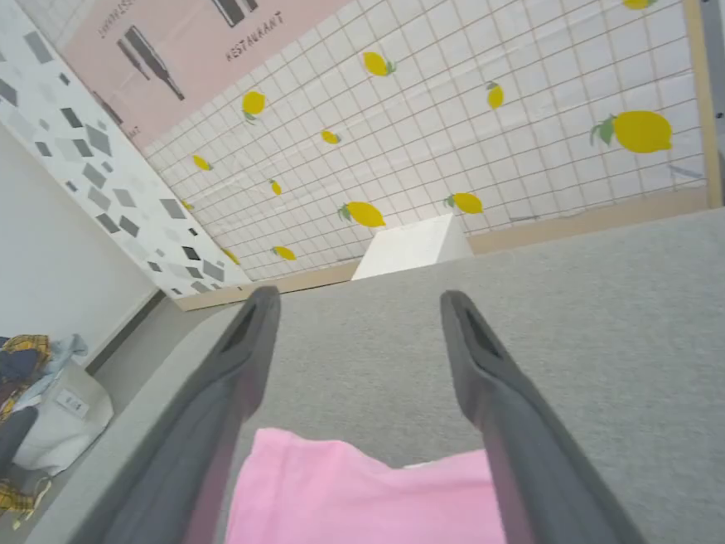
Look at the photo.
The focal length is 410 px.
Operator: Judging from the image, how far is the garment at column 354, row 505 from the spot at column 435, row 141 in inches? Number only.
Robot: 29.3
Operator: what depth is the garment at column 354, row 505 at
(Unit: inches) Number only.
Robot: 9.2
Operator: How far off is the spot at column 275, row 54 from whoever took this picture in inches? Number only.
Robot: 32.7
